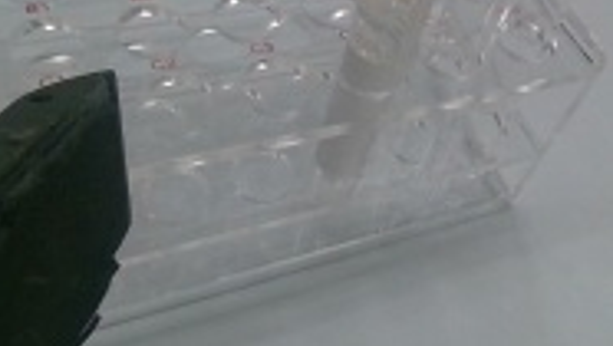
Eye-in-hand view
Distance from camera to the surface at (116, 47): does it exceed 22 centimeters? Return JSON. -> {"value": false}
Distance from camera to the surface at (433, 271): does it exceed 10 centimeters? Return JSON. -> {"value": true}
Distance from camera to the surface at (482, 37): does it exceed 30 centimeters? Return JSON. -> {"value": false}
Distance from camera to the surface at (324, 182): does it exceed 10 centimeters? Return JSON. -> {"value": true}
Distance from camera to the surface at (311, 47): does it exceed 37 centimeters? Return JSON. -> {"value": false}
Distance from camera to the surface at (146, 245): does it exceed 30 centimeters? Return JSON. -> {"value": false}
